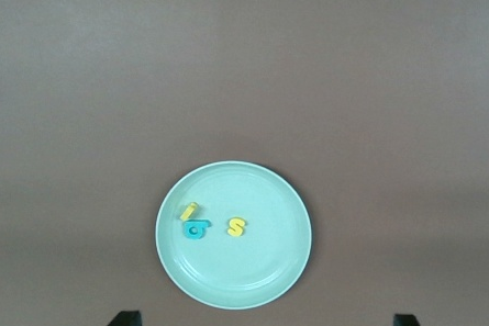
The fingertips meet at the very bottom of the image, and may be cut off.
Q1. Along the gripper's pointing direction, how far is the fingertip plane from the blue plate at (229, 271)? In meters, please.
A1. 0.396 m.

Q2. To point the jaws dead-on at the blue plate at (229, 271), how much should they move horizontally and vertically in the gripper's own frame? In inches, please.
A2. 3.1 in to the left, 4.9 in down.

